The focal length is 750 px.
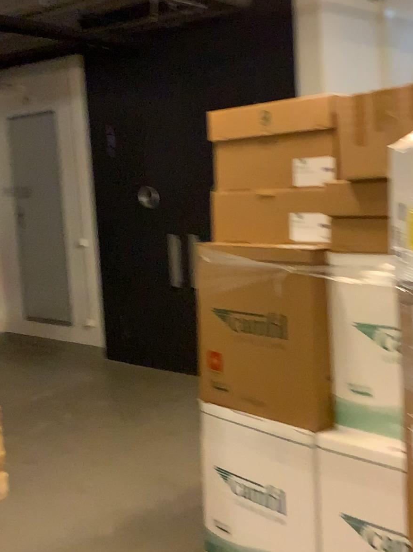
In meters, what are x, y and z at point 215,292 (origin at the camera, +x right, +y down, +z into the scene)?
(0.04, 0.06, 2.84)

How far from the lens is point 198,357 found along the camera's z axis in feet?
9.77

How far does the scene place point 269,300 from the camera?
2643mm

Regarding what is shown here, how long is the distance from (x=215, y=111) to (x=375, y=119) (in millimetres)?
828

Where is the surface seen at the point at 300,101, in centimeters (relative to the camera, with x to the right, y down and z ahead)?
(33, -61, 260)

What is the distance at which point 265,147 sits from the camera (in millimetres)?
2729

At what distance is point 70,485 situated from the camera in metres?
4.17

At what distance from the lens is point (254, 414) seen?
276 cm

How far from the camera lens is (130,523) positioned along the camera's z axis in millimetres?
3654

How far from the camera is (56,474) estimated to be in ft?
14.2

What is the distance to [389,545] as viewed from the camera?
2333 mm

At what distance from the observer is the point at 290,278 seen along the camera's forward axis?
2.56 metres

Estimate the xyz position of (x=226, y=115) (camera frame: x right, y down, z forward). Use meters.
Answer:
(0.08, -0.61, 2.84)
